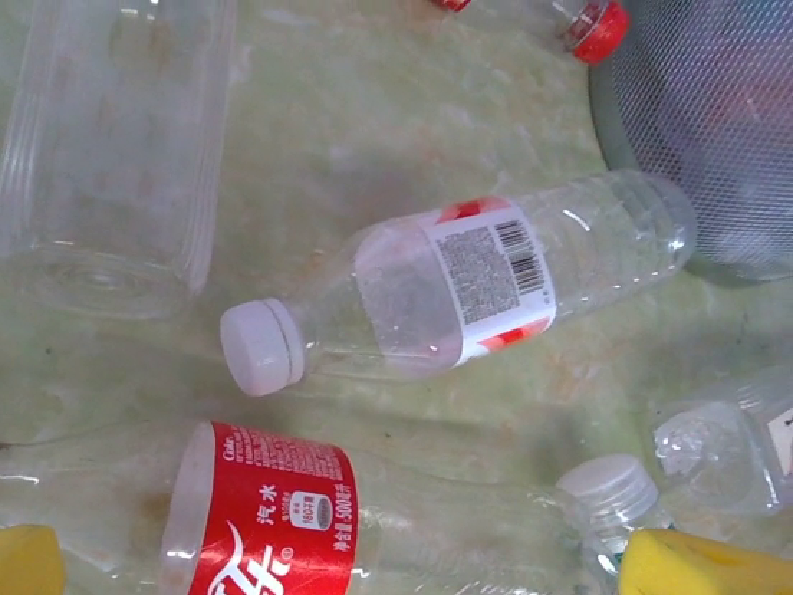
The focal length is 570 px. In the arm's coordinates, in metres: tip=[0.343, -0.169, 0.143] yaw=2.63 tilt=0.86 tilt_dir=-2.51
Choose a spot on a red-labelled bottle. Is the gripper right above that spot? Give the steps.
Red-labelled bottle: pixel (262, 554)
Where the gripper would land: (235, 507)
Error right in the image: about 0.008 m
Error up in the image: about -0.012 m
Image right, in the arm's axes = (cos(yaw), sin(yaw)) = (cos(2.63), sin(2.63)) = (-0.872, 0.490)
Image up, in the arm's axes = (-sin(yaw), cos(yaw)) = (-0.490, -0.872)
Move = error right * image right + error up * image up = 0.008 * (-0.872, 0.490) + (-0.012) * (-0.490, -0.872) = (-0.001, 0.014) m
New position = tip + move = (0.343, -0.169) + (-0.001, 0.014) = (0.342, -0.155) m
Length of the move = sqrt((-0.001)^2 + 0.014^2) = 0.014 m
Lined up (within 0.02 m)? 0.014 < 0.02, so yes
